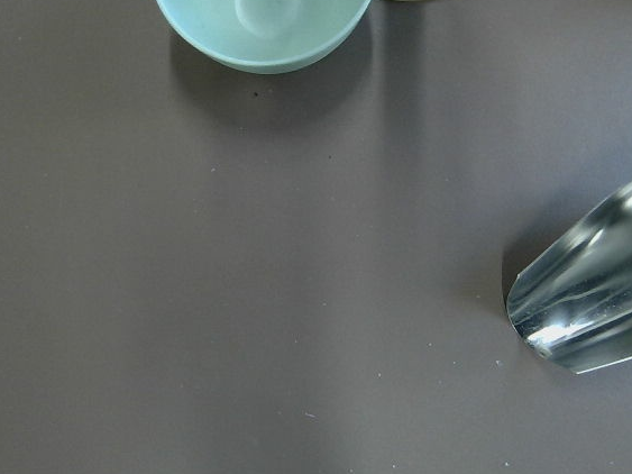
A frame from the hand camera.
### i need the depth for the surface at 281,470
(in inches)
13.0 inches

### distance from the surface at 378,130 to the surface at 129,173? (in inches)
6.6 inches

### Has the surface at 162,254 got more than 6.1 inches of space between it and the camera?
yep

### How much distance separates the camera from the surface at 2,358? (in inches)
13.5 inches

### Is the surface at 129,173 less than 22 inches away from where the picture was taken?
yep

